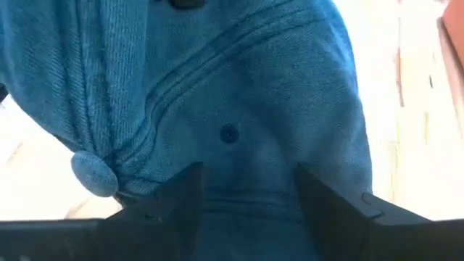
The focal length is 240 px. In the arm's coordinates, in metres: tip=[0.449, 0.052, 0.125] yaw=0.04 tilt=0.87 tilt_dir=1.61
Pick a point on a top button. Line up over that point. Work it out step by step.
Top button: pixel (95, 174)
Going straight down, the gripper lands at: (253, 173)
Offset right in the image ~ -0.067 m
Offset up in the image ~ -0.005 m
Image right, in the arm's axes = (cos(yaw), sin(yaw)) = (cos(0.04), sin(0.04)) = (0.999, 0.040)
Image up, in the arm's axes = (-sin(yaw), cos(yaw)) = (-0.040, 0.999)
Move = offset right * image right + offset up * image up = -0.067 * (0.999, 0.040) + (-0.005) * (-0.040, 0.999) = (-0.067, -0.008) m
Target = tip + move = (0.449, 0.052) + (-0.067, -0.008) = (0.382, 0.044) m
Length of the move = sqrt((-0.067)**2 + (-0.008)**2) = 0.067 m
Lined up before moving (within 0.02 m)? 0.067 >= 0.02, so no
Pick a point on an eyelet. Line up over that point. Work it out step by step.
Eyelet: pixel (228, 134)
Going straight down, the gripper lands at: (253, 173)
Offset right in the image ~ -0.011 m
Offset up in the image ~ 0.015 m
Image right, in the arm's axes = (cos(yaw), sin(yaw)) = (cos(0.04), sin(0.04)) = (0.999, 0.040)
Image up, in the arm's axes = (-sin(yaw), cos(yaw)) = (-0.040, 0.999)
Move = offset right * image right + offset up * image up = -0.011 * (0.999, 0.040) + 0.015 * (-0.040, 0.999) = (-0.012, 0.015) m
Target = tip + move = (0.449, 0.052) + (-0.012, 0.015) = (0.437, 0.067) m
Length of the move = sqrt((-0.012)**2 + 0.015**2) = 0.019 m
Lined up before moving (within 0.02 m)? 0.019 < 0.02, so yes
